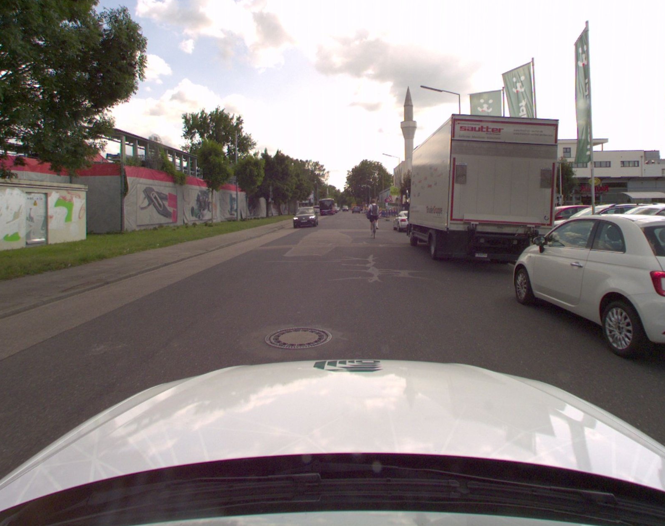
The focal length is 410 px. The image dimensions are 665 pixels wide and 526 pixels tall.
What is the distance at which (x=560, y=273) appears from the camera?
5.42 meters

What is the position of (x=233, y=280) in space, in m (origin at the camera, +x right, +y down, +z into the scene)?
(-2.07, 0.33, 8.72)

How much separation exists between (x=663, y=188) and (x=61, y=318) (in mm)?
69472

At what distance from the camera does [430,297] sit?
22.7 ft

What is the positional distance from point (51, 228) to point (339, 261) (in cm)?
1449

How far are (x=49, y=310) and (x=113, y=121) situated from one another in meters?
8.19

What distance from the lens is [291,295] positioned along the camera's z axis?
723cm

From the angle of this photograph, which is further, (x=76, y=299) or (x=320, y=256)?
(x=320, y=256)

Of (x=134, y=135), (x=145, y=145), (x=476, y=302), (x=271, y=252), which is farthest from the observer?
(x=145, y=145)

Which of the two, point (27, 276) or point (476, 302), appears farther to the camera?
point (27, 276)

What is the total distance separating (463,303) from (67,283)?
8.74m

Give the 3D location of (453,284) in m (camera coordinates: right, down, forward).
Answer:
(2.36, 0.40, 8.00)

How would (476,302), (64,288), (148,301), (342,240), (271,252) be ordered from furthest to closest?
1. (342,240)
2. (271,252)
3. (64,288)
4. (148,301)
5. (476,302)

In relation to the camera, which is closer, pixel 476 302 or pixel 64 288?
pixel 476 302

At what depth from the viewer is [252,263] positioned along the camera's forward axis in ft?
37.3

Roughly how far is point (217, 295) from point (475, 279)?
17.4ft

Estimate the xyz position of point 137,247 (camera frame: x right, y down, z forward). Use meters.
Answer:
(-7.95, -0.70, 16.95)

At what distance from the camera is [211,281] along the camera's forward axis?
881cm

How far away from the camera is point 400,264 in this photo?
35.5 ft

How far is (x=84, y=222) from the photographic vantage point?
20.6m

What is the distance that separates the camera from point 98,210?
23.9m

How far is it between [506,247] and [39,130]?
40.8ft

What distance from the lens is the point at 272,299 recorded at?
23.1 feet
